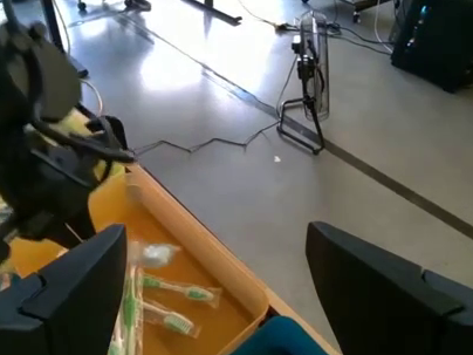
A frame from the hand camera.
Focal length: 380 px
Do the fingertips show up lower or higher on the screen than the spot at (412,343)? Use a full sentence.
In the camera image, the fingertips appear higher than the spot at (412,343).

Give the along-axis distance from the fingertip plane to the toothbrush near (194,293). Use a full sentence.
Looking down the gripper's axis, the fingertips are behind the toothbrush near (194,293) by 26.2 centimetres.

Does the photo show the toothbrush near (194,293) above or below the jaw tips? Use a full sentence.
The toothbrush near (194,293) appears below the jaw tips in the photo.

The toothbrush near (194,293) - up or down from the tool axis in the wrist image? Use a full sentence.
To aim directly at the toothbrush near (194,293), the end effector must shift, in its own camera frame, down.

